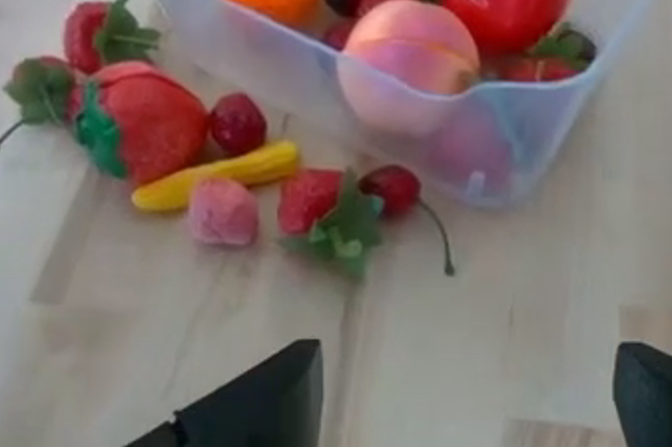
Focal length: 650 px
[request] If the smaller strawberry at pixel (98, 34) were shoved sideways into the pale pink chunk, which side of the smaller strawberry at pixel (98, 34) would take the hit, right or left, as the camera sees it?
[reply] right
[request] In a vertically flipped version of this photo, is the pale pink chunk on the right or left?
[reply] left
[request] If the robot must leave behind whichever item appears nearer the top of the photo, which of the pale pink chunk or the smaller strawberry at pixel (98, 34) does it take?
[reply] the pale pink chunk
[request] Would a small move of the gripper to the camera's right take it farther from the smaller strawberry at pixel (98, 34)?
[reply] yes
